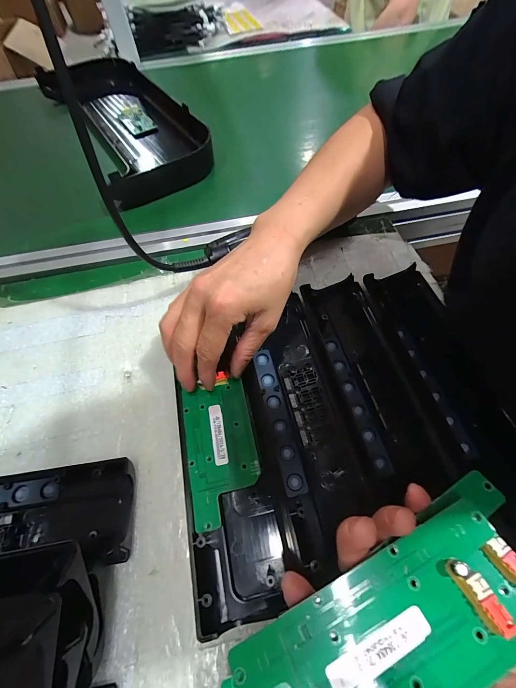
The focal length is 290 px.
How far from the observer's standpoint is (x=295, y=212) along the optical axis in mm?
235

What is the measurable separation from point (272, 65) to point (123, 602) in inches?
40.86

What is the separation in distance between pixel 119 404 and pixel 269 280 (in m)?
0.179

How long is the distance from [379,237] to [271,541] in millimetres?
346

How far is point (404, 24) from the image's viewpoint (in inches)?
31.67

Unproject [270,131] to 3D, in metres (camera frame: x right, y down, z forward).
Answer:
(0.037, -0.630, 0.869)

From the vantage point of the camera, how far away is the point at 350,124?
283 millimetres

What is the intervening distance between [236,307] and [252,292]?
0.018 meters

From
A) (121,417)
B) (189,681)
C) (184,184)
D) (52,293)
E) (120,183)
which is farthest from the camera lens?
(184,184)

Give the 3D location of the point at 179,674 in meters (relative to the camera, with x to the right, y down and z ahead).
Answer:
(-0.049, 0.204, 0.181)

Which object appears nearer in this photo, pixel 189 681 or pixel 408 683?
pixel 408 683

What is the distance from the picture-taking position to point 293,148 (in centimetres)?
96.6

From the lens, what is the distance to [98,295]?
1.109 ft

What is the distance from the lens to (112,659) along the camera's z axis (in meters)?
0.186

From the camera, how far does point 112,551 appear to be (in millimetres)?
211

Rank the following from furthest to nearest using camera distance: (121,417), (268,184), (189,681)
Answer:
1. (268,184)
2. (121,417)
3. (189,681)

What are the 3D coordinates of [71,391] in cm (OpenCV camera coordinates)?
(-17.8, 4.6, 28.0)

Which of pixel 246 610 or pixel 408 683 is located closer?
pixel 408 683

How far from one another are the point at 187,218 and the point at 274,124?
591 mm

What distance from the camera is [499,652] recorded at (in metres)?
0.122

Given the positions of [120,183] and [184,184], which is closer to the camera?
[120,183]

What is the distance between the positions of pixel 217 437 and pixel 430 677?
171 mm

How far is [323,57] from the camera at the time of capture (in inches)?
29.91
